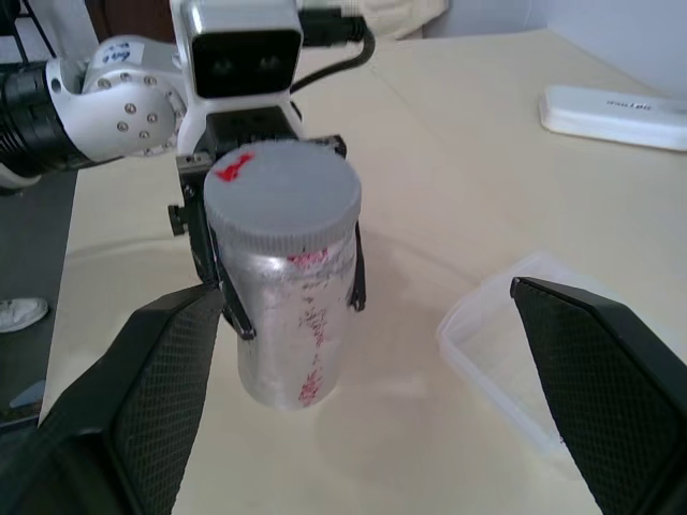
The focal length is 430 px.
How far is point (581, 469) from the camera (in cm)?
7.5
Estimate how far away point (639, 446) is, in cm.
6.2
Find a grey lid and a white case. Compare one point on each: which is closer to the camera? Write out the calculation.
Grey lid: at (280, 197), depth: about 12.8 cm
White case: at (575, 112), depth: about 53.4 cm
Compare the depths: 12.8 < 53.4
Answer: grey lid
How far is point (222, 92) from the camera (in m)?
0.18
